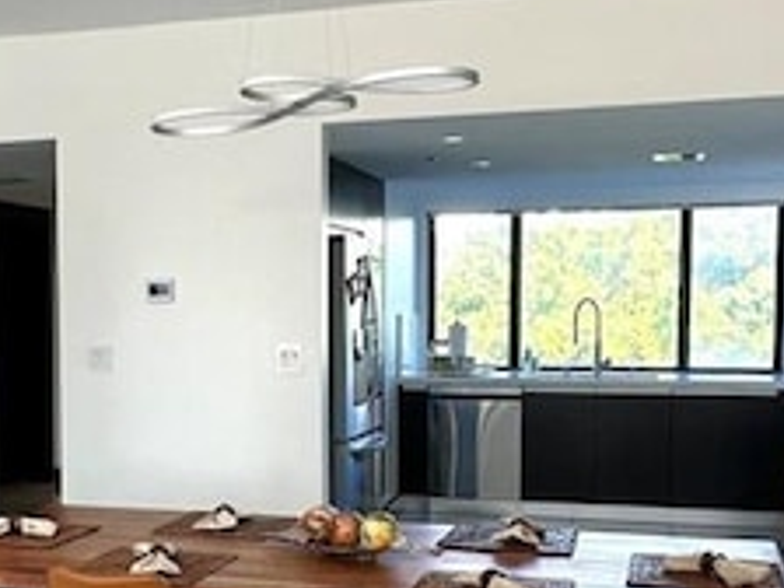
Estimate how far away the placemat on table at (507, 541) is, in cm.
335.5
